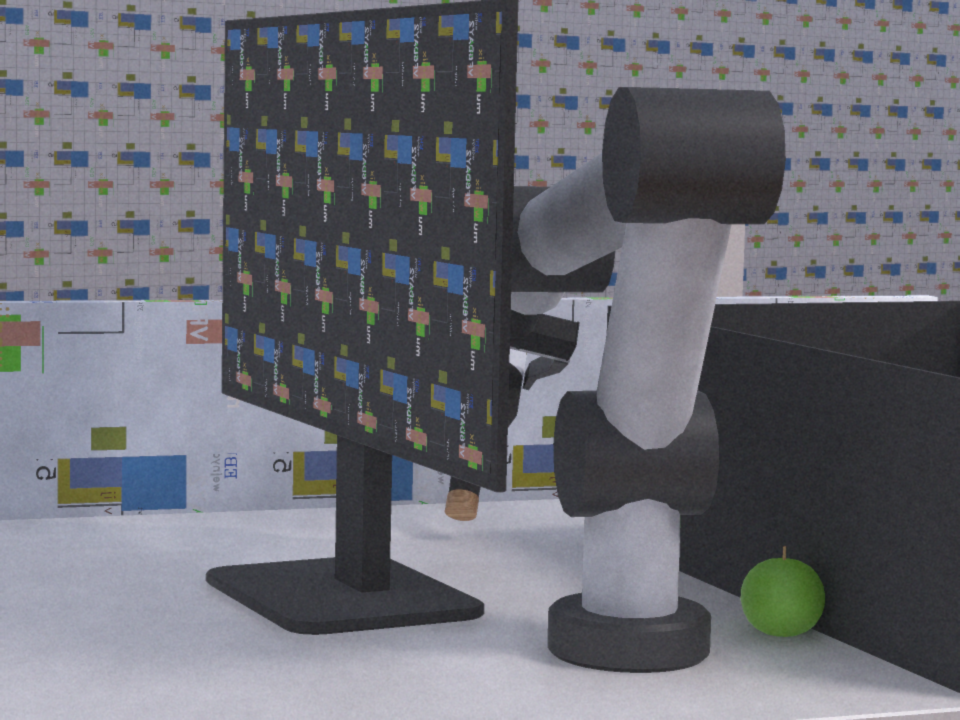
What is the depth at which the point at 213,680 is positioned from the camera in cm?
149.8

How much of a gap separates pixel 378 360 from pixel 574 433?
0.19 meters

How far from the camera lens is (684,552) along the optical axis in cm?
188.5

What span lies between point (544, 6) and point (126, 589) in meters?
3.78

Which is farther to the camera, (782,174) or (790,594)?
(790,594)

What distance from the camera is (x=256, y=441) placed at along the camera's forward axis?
2126mm

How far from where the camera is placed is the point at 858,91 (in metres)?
6.04

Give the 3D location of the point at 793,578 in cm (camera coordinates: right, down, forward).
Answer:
(23.8, 16.6, 163.9)

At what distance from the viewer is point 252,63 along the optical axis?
1.89 m

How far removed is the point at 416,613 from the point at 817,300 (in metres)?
0.80

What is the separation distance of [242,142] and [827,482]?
613 mm

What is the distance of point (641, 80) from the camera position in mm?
5573

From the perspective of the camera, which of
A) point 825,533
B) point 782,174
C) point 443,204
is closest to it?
point 782,174

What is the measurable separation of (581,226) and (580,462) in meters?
0.20

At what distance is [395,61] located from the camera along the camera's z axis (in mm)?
1624

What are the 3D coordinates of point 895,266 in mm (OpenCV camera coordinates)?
(1195, -269, 6198)

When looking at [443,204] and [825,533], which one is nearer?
[443,204]

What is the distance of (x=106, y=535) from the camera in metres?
1.99

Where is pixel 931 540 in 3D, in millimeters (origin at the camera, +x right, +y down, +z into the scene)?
(322, 129, 1537)

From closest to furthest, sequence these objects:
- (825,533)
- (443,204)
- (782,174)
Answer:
(782,174)
(443,204)
(825,533)

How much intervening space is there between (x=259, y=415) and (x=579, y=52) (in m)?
3.46

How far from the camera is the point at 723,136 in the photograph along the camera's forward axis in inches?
55.51
